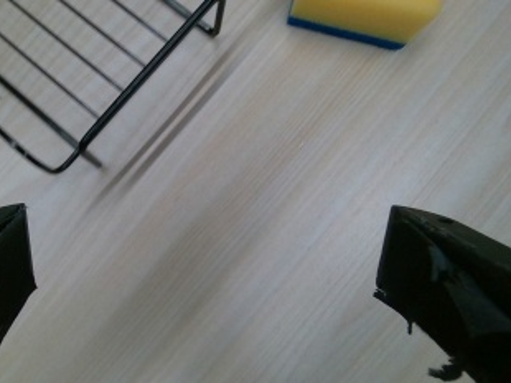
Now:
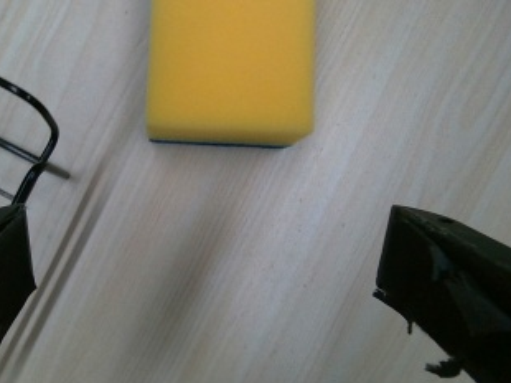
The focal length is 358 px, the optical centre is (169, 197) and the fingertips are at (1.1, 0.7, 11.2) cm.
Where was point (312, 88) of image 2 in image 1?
out of view
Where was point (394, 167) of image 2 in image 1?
[486, 92]
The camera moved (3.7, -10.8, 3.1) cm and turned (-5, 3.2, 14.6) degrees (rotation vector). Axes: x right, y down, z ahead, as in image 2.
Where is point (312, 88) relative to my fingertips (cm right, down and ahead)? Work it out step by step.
Match in image 1: out of view, so can't triangulate
Estimated depth ≈ 14.7 cm
Right of the camera = (x − centre x) × depth / focal length = (312 − 169) × 14.7 / 358 = 5.9 cm
Down from the camera = (y − centre y) × depth / focal length = (88 − 197) × 14.7 / 358 = -4.5 cm
Offset = (right, down, depth) − fingertips = (5.9, -4.5, 14.7) − (1.1, 0.7, 11.2) = (4.8, -5.2, 3.5) cm
Between the fingers? no
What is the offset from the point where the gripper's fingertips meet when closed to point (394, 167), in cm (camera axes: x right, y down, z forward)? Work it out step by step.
Match in image 1: (486, 92)
Lens distortion: small
Corrected for the turn = (486, 92) rotated by (5, -3.2, -14.6) degrees = (424, -12)
Parallax in y = -12 − 167 = -179 px
Pixels from centre = -12 − 197 = -209 px
Depth = (focal length × move down − pixels from centre × move ahead) / parallax = (358 × (-10.8) − (-209) × 3.1) / (-179) = (-3866.4 − (-647.9)) / (-179) = -3218.5 / (-179) = 18.0 cm
Right of the camera = (x − centre x) × depth / focal length = (394 − 169) × 18.0 / 358 = 11.3 cm
Down from the camera = (y − centre y) × depth / focal length = (167 − 197) × 18.0 / 358 = -1.5 cm
Offset = (right, down, depth) − fingertips = (11.3, -1.5, 18.0) − (1.1, 0.7, 11.2) = (10.2, -2.2, 6.8) cm
Between the fingers? no
